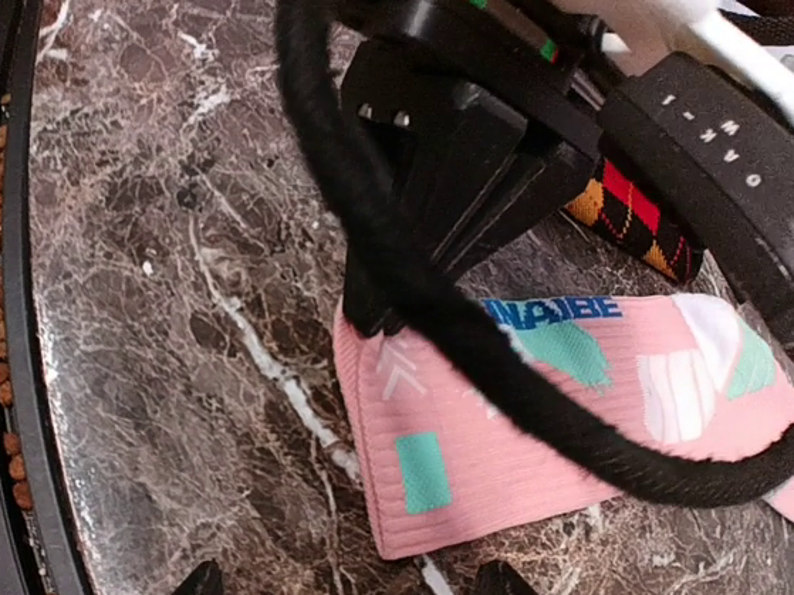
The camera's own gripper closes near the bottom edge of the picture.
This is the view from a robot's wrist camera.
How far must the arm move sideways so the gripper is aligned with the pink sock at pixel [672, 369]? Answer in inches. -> right by 5.8
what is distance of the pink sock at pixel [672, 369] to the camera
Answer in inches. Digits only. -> 7.5
